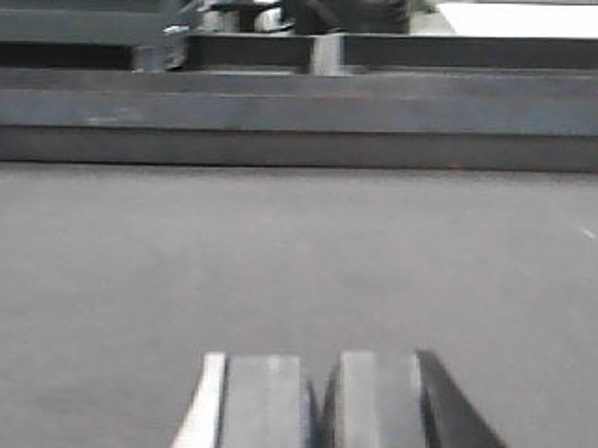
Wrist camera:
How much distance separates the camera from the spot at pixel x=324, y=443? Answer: about 4.0 inches
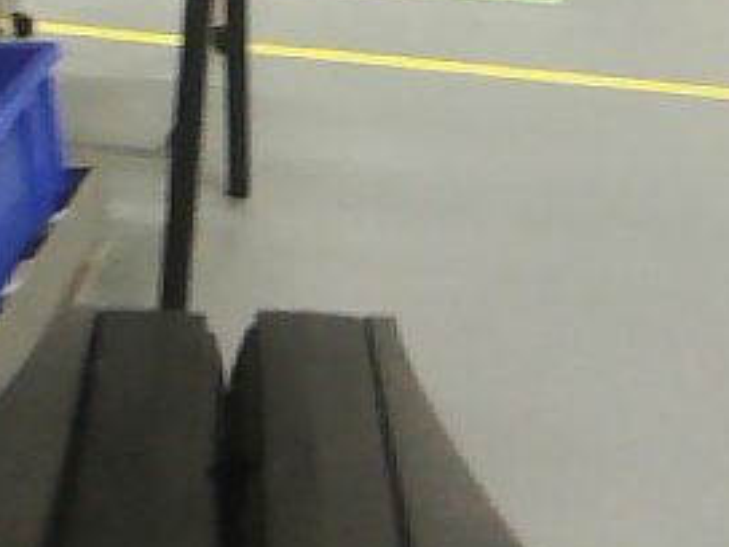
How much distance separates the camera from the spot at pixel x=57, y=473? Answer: about 3.7 inches
